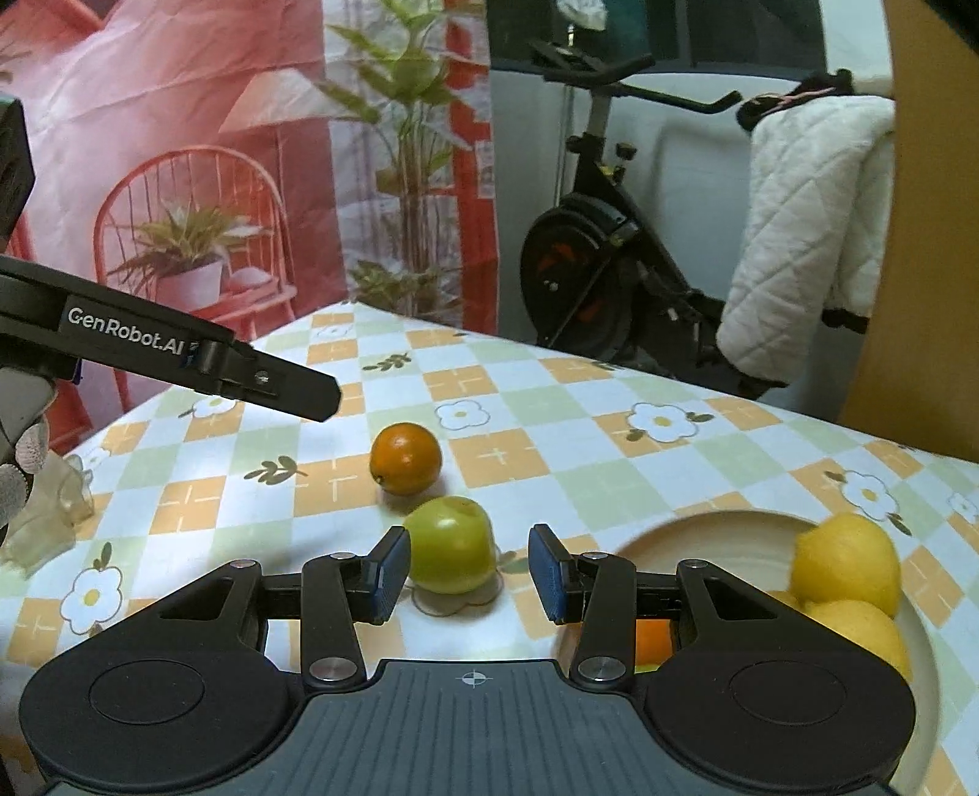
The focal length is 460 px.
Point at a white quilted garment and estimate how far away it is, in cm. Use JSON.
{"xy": [770, 341], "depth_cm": 58.7}
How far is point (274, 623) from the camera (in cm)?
19.7
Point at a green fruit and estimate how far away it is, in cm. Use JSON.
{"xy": [453, 551], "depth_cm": 19.0}
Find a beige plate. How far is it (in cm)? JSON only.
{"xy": [752, 545], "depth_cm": 20.0}
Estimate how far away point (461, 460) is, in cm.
30.2
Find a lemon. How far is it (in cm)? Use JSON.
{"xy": [844, 559], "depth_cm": 14.1}
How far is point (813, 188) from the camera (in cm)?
43.7
